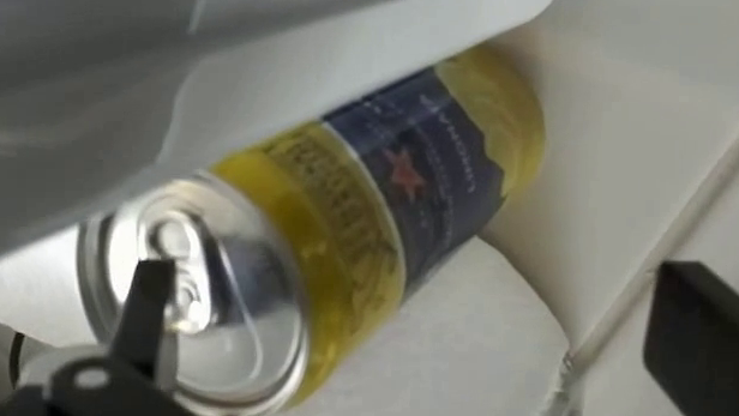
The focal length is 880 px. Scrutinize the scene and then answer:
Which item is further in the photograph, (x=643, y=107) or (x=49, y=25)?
(x=643, y=107)

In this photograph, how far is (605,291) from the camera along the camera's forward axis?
279 millimetres

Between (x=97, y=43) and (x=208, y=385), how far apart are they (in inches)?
4.11

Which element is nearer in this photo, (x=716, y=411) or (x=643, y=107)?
(x=716, y=411)

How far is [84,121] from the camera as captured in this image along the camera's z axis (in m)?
0.082

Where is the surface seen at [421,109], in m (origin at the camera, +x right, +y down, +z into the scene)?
(0.011, -0.022, 0.203)

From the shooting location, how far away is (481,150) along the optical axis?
219 millimetres

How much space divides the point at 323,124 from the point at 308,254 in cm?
3.1

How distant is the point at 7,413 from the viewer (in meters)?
0.108

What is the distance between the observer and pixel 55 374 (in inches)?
4.31

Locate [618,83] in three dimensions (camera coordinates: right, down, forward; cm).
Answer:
(6.9, -3.5, 25.9)

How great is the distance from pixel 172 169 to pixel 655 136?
0.187 metres

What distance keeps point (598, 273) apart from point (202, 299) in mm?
153

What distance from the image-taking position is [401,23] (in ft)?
0.482

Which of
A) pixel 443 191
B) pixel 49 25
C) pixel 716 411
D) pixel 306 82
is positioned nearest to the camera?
pixel 49 25

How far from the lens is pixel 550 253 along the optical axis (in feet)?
0.927

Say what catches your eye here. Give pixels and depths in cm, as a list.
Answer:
- can (364, 208): 17.1 cm

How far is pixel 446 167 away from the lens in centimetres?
20.1
